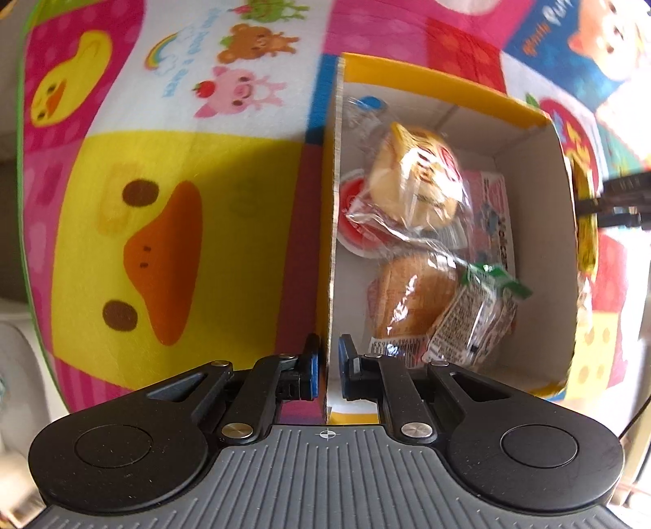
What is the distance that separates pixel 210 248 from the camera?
0.189 meters

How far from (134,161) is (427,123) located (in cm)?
21.4

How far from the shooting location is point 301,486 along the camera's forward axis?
42mm

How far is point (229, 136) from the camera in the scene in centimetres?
19.9

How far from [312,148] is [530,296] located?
0.625 feet

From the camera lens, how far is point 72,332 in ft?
0.562

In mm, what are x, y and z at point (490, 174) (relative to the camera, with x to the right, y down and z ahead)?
(124, -72, 201)

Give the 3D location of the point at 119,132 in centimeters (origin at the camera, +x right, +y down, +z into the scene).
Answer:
(-17.0, -11.0, 18.7)

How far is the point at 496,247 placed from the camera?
19.6 centimetres

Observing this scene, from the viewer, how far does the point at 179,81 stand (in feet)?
0.646

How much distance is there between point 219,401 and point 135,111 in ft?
0.790

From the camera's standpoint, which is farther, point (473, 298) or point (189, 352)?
point (189, 352)

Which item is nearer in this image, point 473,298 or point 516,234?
point 473,298

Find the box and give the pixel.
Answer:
(332, 227)

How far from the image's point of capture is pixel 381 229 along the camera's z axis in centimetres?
16.4

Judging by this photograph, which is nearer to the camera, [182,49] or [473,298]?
[473,298]

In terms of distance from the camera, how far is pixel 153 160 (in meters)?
0.188

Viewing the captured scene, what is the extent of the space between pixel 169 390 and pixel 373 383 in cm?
6.3
